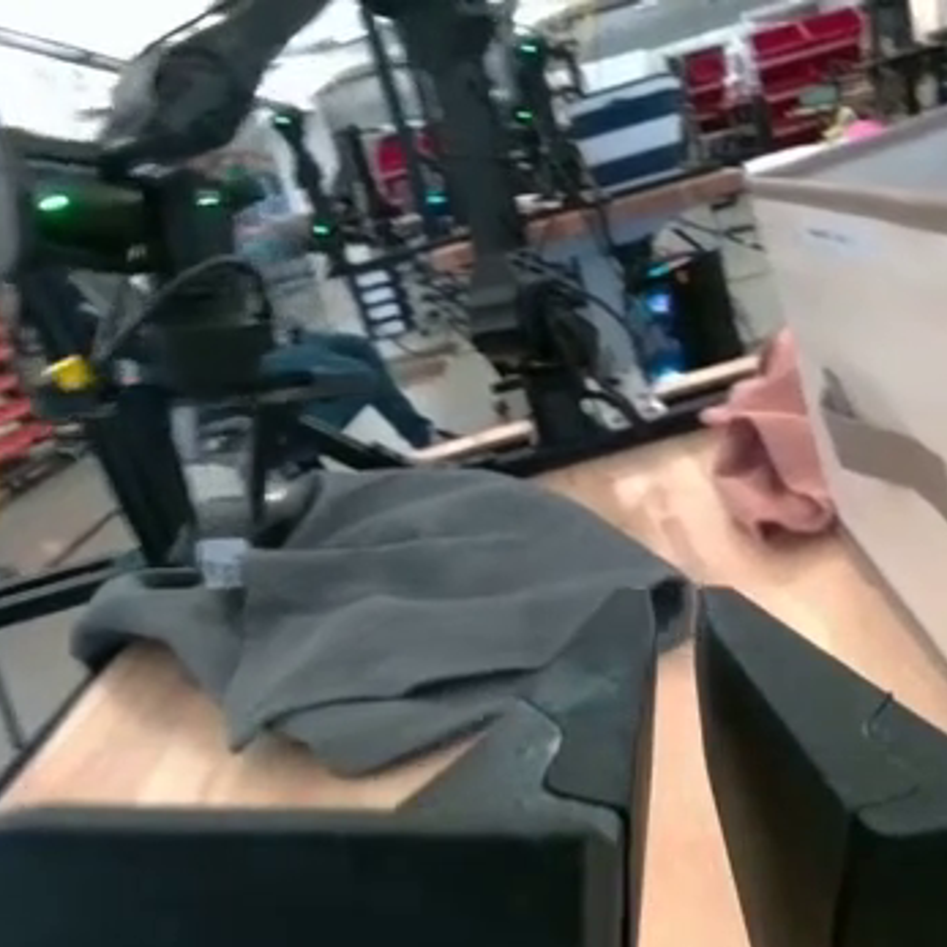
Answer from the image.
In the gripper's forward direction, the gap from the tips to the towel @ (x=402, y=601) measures 14.3 in.
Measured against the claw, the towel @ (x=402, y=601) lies left.
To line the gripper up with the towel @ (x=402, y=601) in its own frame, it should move 4.6 in left and 7.2 in down.
